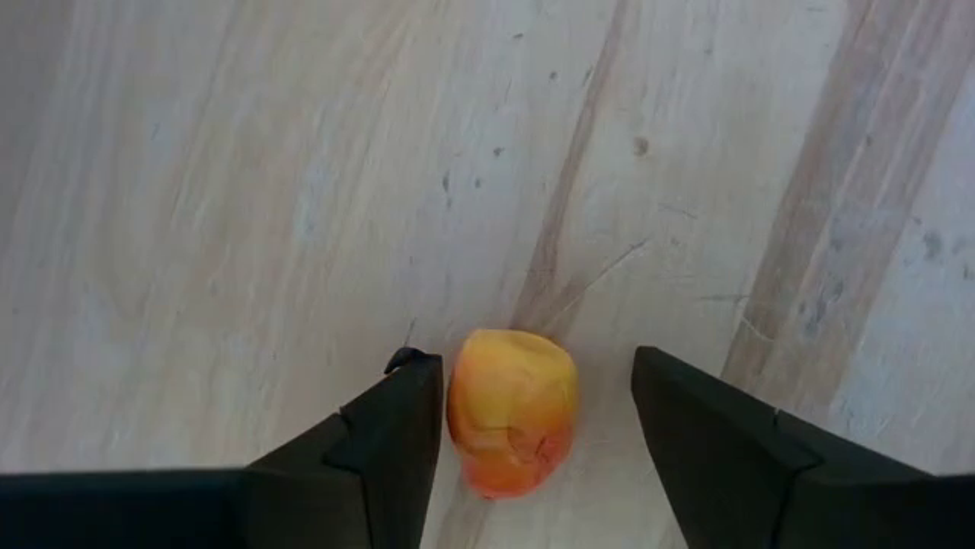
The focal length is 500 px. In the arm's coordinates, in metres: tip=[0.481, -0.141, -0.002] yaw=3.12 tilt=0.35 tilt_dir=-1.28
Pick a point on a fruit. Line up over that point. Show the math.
Fruit: at (512, 397)
Spot straight below the gripper: (537, 365)
Gap right in the picture: about -0.005 m
Gap up in the picture: about -0.002 m
Picture right, in the arm's axes = (cos(yaw), sin(yaw)) = (cos(3.12), sin(3.12)) = (-1.000, 0.022)
Picture up, in the arm's axes = (-sin(yaw), cos(yaw)) = (-0.022, -1.000)
Move = gap right * picture right + gap up * picture up = -0.005 * (-1.000, 0.022) + (-0.002) * (-0.022, -1.000) = (0.005, 0.002) m
New position = tip + move = (0.481, -0.141) + (0.005, 0.002) = (0.486, -0.139) m
Distance to move = sqrt(0.005^2 + 0.002^2) = 0.005 m
Lined up before moving (within 0.02 m)? 0.005 < 0.02, so yes
